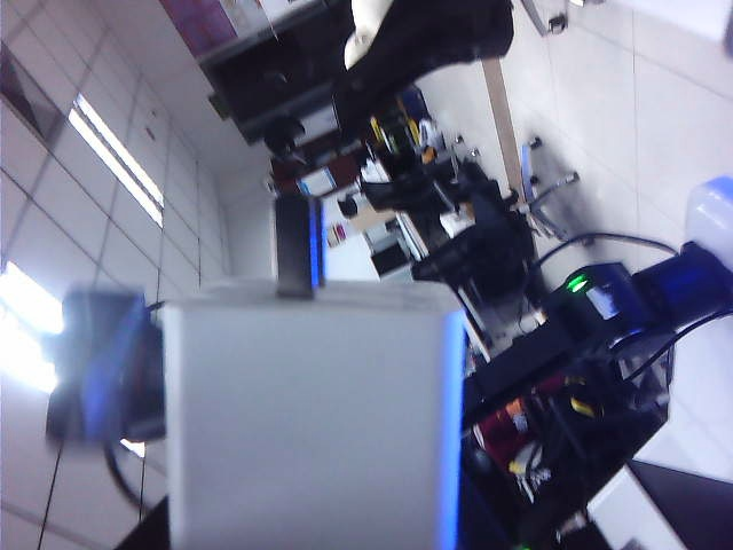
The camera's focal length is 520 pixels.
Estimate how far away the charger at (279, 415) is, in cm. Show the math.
Actual size ≈ 4.6 cm
Edges: (166, 415), (462, 415)
Apparent size = 462 − 166 = 296 px
Depth = focal length × actual size / apparent size = 520 × 4.6 / 296 = 8.1 cm
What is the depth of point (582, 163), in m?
2.44
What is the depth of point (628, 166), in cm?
204.4
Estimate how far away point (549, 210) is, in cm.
312.9
